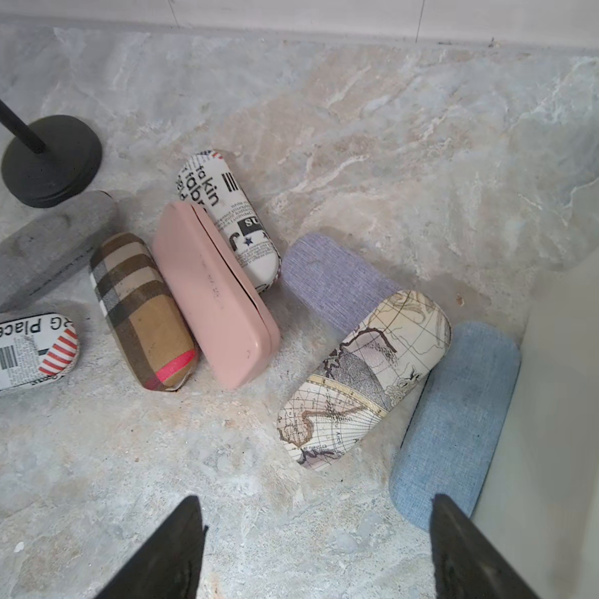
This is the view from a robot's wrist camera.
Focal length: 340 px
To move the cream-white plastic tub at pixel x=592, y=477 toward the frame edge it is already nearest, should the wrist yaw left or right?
left
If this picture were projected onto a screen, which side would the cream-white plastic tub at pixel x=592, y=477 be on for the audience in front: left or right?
right
